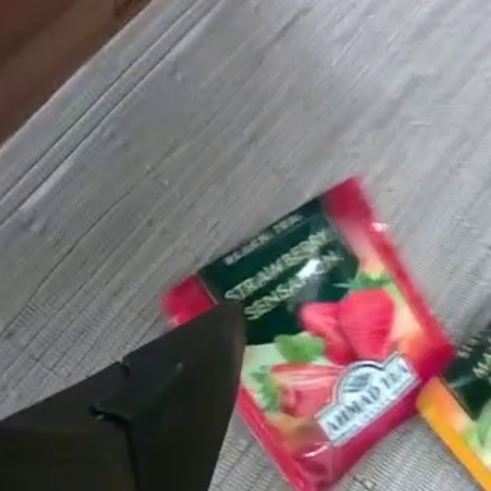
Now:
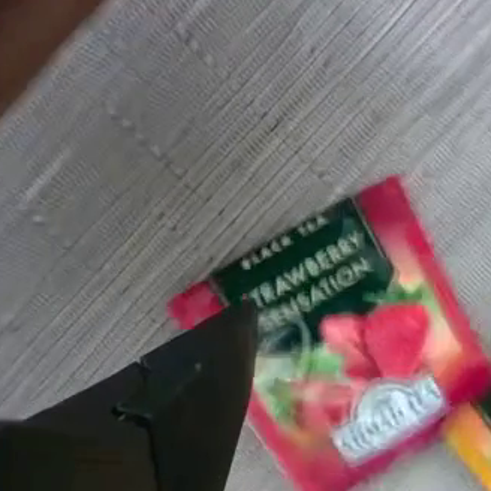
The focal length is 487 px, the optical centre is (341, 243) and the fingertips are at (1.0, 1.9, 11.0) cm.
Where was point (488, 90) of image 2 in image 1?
[420, 108]
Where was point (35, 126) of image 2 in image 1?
[37, 146]
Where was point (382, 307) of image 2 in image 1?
[352, 293]
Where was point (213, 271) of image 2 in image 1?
[200, 269]
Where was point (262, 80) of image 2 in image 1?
[238, 103]
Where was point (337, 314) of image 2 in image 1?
[313, 301]
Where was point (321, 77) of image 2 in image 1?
[286, 100]
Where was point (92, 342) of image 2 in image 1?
[87, 341]
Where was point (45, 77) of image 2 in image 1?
[51, 103]
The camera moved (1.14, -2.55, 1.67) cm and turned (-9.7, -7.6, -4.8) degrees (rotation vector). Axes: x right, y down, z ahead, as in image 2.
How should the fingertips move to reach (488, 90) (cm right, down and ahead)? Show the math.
Same point in image 1: (420, 108)
Lens distortion: small
Without the rotation = (420, 108) rotated by (9.7, 7.6, 4.8) degrees = (512, 18)
Disparity in y = 18 - 90 = -72 px
Pixels from centre = 18 - 243 = -225 px
Depth = (focal length * move down - pixels from centre * move ahead) / disparity = (487 * (-2.55) - (-225) * 1.67) / (-72) = (-1241.85 - (-375.75)) / (-72) = -866.1 / (-72) = 12.0 cm
Right of the camera = (x - centre x) * depth / focal length = (488 - 341) * 12.0 / 487 = 3.6 cm
Down from the camera = (y - centre y) * depth / focal length = (90 - 243) * 12.0 / 487 = -3.8 cm
From the fingertips = (right, down, depth) - fingertips = (3.6, -3.8, 12.0) - (1.0, 1.9, 11.0) = (2.6, -5.7, 1.0) cm
Between the fingers? no
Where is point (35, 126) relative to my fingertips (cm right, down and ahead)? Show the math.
Same point in image 1: (37, 146)
Lens distortion: small
Without the rotation = (37, 146) rotated by (9.7, 7.6, 4.8) degrees = (120, 44)
Disparity in x = 120 - 35 = 85 px
Pixels from centre = 120 - 341 = -221 px
Depth = (focal length * move right - pixels from centre * move ahead) / disparity = (487 * 1.14 - (-221) * 1.67) / 85 = (555.18 - (-369.07)) / 85 = 924.25 / 85 = 10.9 cm
Right of the camera ~ -7.0 cm
Down from the camera ~ -2.7 cm
From the fingertips = (right, down, depth) - fingertips = (-7.0, -2.7, 10.9) - (1.0, 1.9, 11.0) = (-8.0, -4.6, -0.1) cm
Between the fingers? no
